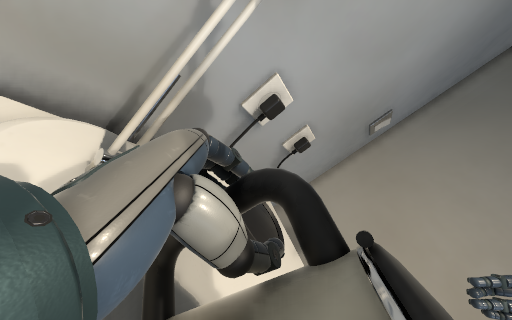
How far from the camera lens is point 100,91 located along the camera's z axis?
235mm

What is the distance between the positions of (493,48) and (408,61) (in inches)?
17.49

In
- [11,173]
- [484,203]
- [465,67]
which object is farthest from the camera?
[465,67]

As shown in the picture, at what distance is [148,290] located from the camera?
0.144 metres

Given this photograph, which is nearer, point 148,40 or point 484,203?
point 148,40

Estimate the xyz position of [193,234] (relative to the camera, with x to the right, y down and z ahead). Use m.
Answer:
(-0.026, 0.031, 0.079)

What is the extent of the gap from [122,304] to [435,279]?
84.0 centimetres

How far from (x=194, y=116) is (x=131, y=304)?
25.7 cm

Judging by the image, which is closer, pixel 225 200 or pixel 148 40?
pixel 225 200

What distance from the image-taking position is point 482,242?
0.565 metres

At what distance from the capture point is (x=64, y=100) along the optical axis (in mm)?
227

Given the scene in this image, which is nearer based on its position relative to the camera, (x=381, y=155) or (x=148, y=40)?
(x=148, y=40)

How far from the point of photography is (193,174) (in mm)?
88

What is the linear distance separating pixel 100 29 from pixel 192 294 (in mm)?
305

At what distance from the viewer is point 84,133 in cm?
21.4

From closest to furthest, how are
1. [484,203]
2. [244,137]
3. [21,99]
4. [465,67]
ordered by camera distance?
[21,99] → [244,137] → [484,203] → [465,67]

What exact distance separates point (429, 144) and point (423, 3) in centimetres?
53.6

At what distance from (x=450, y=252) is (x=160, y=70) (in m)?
0.911

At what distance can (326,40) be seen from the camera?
319 millimetres

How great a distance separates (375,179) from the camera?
74.7cm

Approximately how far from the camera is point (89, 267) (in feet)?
0.144

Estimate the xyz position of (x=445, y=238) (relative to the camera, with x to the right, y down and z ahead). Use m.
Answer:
(0.611, 0.253, 0.605)

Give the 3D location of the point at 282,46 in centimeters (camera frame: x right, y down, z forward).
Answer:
(4.1, -17.8, 29.4)
